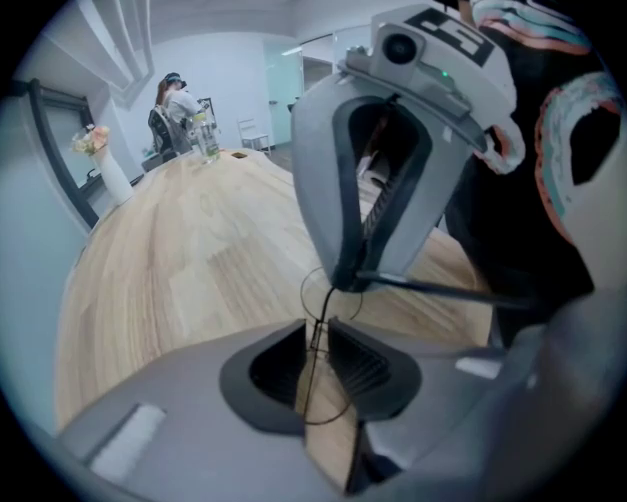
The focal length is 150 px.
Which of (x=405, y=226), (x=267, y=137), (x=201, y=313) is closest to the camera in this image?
(x=405, y=226)

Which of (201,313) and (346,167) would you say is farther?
(201,313)

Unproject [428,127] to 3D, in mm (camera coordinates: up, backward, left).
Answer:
(82, -68, -77)

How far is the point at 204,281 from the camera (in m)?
0.143

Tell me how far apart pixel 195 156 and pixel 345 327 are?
0.973m

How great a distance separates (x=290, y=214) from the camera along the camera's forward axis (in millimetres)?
213

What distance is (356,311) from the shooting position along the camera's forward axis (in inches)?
4.87

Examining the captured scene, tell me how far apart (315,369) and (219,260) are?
0.152 meters

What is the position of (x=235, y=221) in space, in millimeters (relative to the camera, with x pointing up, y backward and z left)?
(44, -207, 116)

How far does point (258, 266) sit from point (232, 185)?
239 millimetres

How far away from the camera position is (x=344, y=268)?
65 mm

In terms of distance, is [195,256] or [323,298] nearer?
[323,298]

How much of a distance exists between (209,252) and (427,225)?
217 millimetres

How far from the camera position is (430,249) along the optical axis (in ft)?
0.546

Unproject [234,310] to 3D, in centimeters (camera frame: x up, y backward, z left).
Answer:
(-5.5, -12.5, 7.3)

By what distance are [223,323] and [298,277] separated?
83 millimetres

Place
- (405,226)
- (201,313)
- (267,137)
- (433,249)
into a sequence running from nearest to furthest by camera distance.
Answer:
(405,226) < (201,313) < (433,249) < (267,137)

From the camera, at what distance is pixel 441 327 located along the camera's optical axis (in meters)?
0.105

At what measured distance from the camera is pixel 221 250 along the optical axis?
6.75 inches

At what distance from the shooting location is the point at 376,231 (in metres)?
0.064

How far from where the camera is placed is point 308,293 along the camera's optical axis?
136 mm

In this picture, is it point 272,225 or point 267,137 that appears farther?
point 267,137

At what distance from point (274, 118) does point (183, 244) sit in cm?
376.5
